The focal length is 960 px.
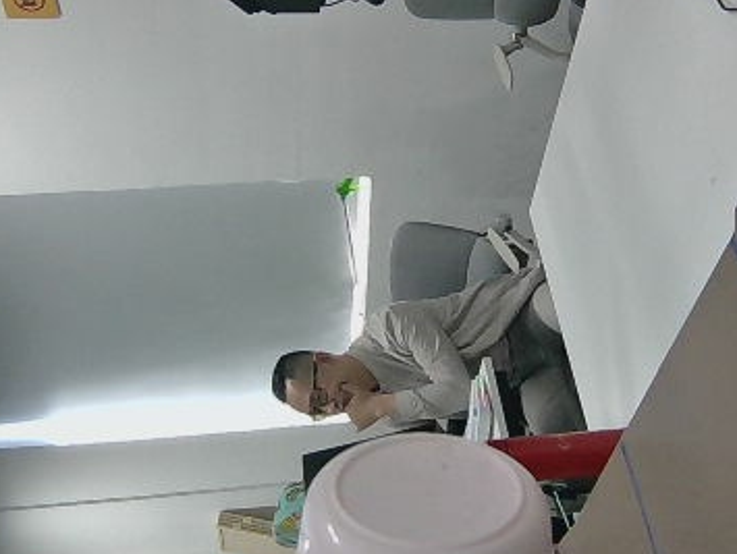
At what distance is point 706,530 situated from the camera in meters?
0.959

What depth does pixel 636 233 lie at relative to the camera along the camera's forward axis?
53.13 inches

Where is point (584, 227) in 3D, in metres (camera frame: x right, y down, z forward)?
(0.358, -0.083, 1.574)

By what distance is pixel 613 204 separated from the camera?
1.436 metres

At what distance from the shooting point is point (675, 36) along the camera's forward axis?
118.1cm

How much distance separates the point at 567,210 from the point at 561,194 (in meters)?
0.047

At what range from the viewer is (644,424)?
1.102 m

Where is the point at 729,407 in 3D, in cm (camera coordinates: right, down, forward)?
(33.7, 12.2, 88.8)

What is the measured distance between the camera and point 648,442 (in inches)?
42.97

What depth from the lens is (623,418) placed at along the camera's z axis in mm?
1453

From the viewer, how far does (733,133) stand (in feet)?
3.436

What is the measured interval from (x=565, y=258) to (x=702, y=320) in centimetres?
76.3

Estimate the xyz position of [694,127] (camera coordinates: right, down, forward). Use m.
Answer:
(0.396, -0.182, 1.146)

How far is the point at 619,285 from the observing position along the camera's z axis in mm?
1429
